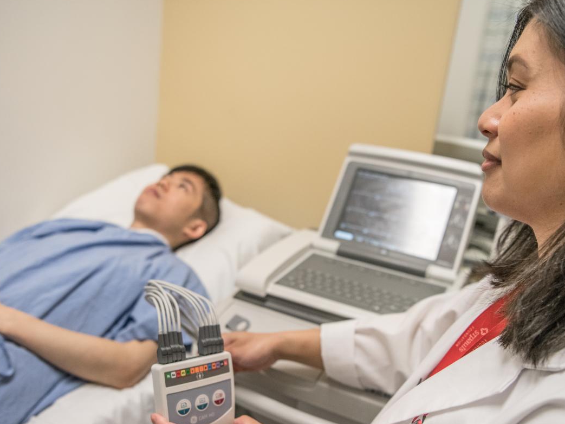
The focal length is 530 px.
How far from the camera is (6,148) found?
5.09 ft

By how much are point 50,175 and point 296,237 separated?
2.74ft

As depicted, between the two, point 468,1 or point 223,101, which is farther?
point 223,101

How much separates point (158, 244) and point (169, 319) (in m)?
0.76

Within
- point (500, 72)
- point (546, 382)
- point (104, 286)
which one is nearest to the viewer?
point (546, 382)

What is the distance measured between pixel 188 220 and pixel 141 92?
2.02ft

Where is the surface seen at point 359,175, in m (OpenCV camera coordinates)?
(0.23, -0.11, 1.58)

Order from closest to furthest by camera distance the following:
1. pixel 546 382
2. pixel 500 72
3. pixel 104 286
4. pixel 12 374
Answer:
pixel 546 382 < pixel 500 72 < pixel 12 374 < pixel 104 286

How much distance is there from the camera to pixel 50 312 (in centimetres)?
122

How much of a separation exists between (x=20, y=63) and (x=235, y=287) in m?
0.90

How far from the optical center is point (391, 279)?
1.37 meters

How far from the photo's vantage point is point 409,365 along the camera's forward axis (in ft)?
3.26

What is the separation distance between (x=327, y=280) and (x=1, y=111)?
41.0 inches

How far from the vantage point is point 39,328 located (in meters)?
1.11

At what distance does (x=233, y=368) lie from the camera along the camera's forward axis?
103 cm

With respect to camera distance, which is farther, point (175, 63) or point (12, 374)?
point (175, 63)

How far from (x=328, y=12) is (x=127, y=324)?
1.17 metres

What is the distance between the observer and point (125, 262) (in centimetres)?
133

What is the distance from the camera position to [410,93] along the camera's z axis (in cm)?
169

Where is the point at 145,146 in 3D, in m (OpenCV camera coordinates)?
(-0.55, -0.26, 2.12)

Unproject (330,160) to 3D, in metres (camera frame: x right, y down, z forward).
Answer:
(0.17, -0.18, 1.86)

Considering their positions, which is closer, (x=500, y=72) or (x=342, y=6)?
(x=500, y=72)

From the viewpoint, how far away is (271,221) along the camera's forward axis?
6.16 feet
